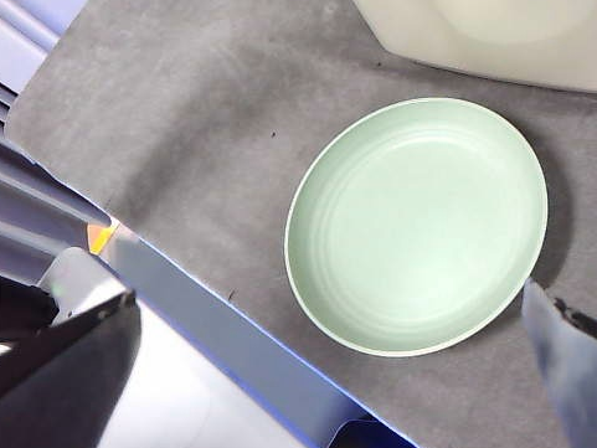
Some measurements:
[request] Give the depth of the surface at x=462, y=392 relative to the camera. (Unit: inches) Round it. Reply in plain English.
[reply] The camera is separated from the surface at x=462, y=392 by 14 inches.
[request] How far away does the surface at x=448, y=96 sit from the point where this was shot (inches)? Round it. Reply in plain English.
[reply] The surface at x=448, y=96 sits 17 inches from the camera.
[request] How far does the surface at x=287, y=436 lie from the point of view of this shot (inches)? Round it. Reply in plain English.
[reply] The surface at x=287, y=436 is at a depth of 16 inches.
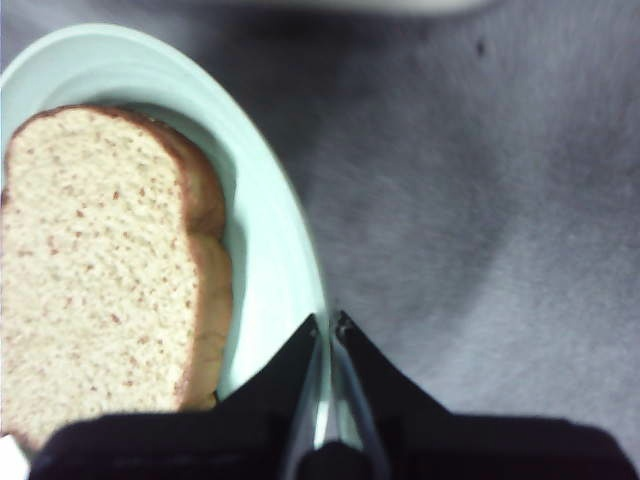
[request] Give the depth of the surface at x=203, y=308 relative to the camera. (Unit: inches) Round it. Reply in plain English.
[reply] The camera is separated from the surface at x=203, y=308 by 6 inches.
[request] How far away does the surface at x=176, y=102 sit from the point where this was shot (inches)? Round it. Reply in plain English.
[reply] The surface at x=176, y=102 sits 7 inches from the camera.
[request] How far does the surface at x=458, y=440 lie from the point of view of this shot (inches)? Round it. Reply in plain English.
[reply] The surface at x=458, y=440 is at a depth of 2 inches.
